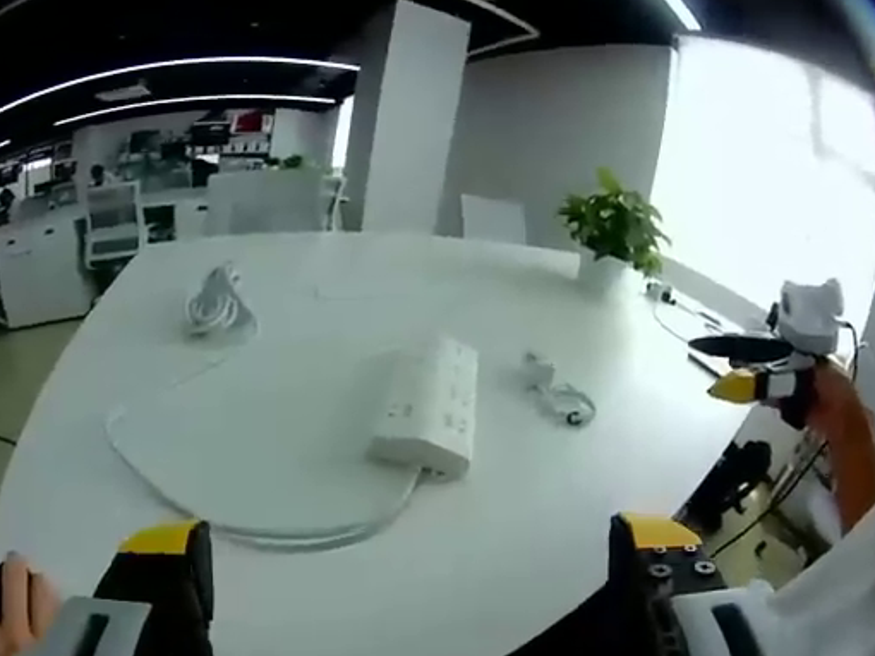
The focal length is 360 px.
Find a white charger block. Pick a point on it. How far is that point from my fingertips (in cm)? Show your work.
Where the fingertips would meet: pixel (394, 494), depth ≈ 12.4 cm
White charger block: pixel (426, 425), depth ≈ 31.5 cm
Forward = object depth − fingertip depth = 31.5 − 12.4 = 19.1 cm
Right of the fingertips ≈ 2.5 cm
Down from the fingertips ≈ 1.1 cm
Total distance = √(forward² + right² + down²) = √(19.1² + 2.5² + 1.1²) = 19.3 cm
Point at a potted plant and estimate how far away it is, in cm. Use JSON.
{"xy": [613, 222], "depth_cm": 83.0}
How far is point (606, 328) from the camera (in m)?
0.704
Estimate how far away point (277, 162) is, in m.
4.508
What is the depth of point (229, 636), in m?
0.151
